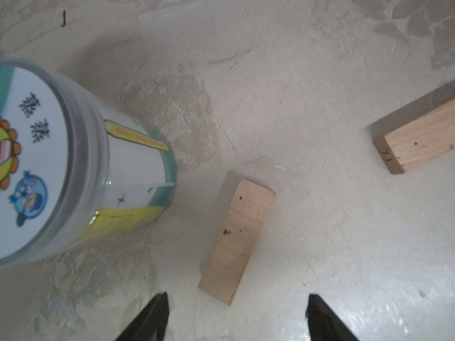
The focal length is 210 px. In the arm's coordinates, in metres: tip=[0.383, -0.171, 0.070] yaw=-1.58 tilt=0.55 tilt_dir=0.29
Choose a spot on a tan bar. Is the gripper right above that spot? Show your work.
Tan bar: pixel (237, 241)
Going straight down, the gripper lands at: (247, 254)
Error right in the picture ≈ -0.007 m
Error up in the picture ≈ 0.008 m
Picture right, in the arm's axes = (cos(yaw), sin(yaw)) = (cos(-1.58), sin(-1.58)) = (-0.009, -1.000)
Picture up, in the arm's axes = (-sin(yaw), cos(yaw)) = (1.000, -0.009)
Move = error right × picture right + error up × picture up = -0.007 × (-0.009, -1.000) + 0.008 × (1.000, -0.009) = (0.008, 0.007) m
Goal = tip + move = (0.383, -0.171) + (0.008, 0.007) = (0.391, -0.164) m
Length of the move = √(0.008² + 0.007²) = 0.011 m
Lined up (within 0.02 m)? 0.011 < 0.02, so yes
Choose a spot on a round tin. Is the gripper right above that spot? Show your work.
Round tin: pixel (15, 161)
Going straight down, the gripper lands at: (247, 254)
Error right in the picture ≈ -0.084 m
Error up in the picture ≈ 0.052 m
Picture right, in the arm's axes = (cos(yaw), sin(yaw)) = (cos(-1.58), sin(-1.58)) = (-0.009, -1.000)
Picture up, in the arm's axes = (-sin(yaw), cos(yaw)) = (1.000, -0.009)
Move = error right × picture right + error up × picture up = -0.084 × (-0.009, -1.000) + 0.052 × (1.000, -0.009) = (0.053, 0.084) m
Goal = tip + move = (0.383, -0.171) + (0.053, 0.084) = (0.436, -0.087) m
Length of the move = √(0.053² + 0.084²) = 0.099 m
Lined up (within 0.02 m)? 0.099 ≥ 0.02, so no
